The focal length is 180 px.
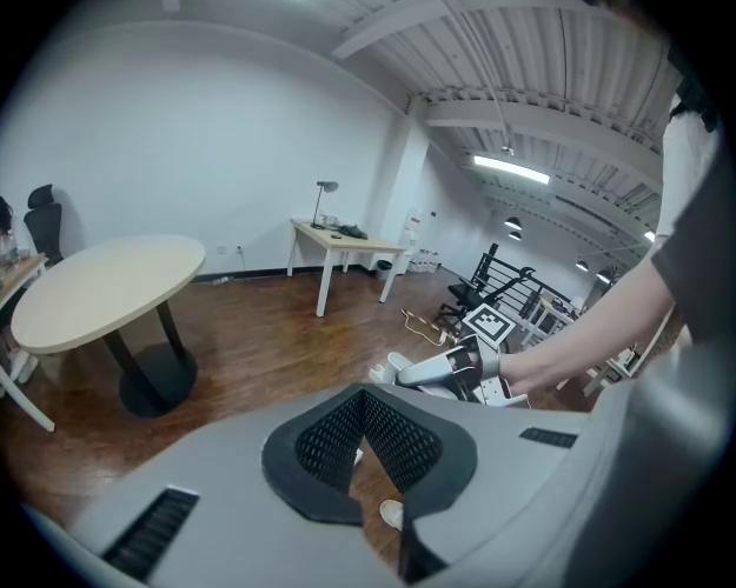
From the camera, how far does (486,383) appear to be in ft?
0.666

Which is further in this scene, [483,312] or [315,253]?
[315,253]

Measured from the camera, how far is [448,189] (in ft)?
12.555

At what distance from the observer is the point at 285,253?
82.46 inches

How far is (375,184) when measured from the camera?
8.019 feet

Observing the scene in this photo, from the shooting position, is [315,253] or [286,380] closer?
[286,380]

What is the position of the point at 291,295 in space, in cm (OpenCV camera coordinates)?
(-84.6, 2.2, 187.0)

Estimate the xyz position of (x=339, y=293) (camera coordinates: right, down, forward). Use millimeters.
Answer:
(-356, -8, 2217)

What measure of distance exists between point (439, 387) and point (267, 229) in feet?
7.153

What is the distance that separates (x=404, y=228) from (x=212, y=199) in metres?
2.973

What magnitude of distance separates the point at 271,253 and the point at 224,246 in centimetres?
55.5

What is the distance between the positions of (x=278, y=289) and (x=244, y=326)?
0.684m

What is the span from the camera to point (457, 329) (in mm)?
2266

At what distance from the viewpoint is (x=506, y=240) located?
563.9cm

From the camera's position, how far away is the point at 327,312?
71.45 inches

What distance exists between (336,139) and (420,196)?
2.217m

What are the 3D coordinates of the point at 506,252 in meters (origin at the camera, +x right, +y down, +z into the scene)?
(5.310, -1.565, 5.728)

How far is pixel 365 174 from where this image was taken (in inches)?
88.64

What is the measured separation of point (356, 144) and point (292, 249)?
1637mm

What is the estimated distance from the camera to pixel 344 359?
1.346 meters

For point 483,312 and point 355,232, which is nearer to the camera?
point 483,312

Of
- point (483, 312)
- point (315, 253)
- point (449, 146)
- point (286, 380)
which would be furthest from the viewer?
point (449, 146)

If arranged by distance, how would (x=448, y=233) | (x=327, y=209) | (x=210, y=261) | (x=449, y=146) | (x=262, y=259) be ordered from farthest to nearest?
(x=448, y=233) > (x=449, y=146) > (x=327, y=209) > (x=262, y=259) > (x=210, y=261)
